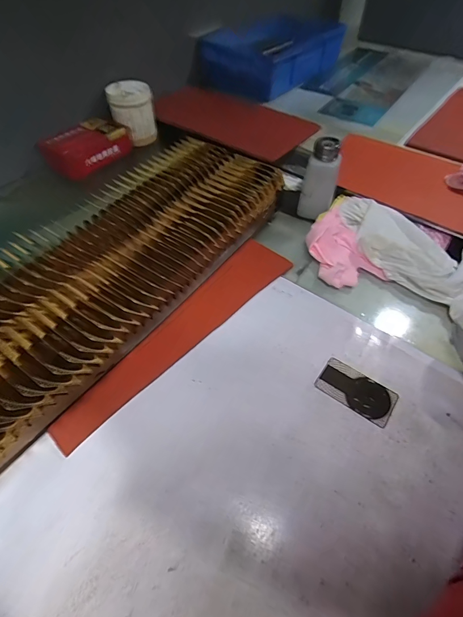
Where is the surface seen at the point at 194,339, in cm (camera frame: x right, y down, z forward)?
(-5.0, 4.3, 45.2)

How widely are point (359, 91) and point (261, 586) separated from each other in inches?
44.40

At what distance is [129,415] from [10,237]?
0.539m

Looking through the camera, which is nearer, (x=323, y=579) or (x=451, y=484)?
(x=323, y=579)

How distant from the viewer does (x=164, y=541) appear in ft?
0.988

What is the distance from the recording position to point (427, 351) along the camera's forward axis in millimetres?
427

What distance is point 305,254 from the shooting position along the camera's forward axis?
21.79 inches

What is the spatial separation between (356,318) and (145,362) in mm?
286

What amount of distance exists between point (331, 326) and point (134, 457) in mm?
287

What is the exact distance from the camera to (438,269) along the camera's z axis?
48.0cm

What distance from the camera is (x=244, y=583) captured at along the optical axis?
0.284 meters

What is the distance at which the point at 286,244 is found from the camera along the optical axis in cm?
57.7

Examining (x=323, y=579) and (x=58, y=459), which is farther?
(x=58, y=459)

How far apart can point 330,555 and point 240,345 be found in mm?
234

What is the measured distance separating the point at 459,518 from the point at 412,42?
1.258 meters

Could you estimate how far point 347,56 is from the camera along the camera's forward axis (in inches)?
41.53

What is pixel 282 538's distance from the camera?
30.4 cm

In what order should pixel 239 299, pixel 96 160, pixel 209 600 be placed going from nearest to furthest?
pixel 209 600 < pixel 239 299 < pixel 96 160

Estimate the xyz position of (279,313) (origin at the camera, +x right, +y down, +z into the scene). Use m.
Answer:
(0.067, 0.007, 0.467)

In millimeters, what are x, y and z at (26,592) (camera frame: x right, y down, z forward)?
(-172, 239, 281)

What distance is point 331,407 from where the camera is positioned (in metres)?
0.380

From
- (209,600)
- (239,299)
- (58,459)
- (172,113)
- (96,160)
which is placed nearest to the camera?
(209,600)
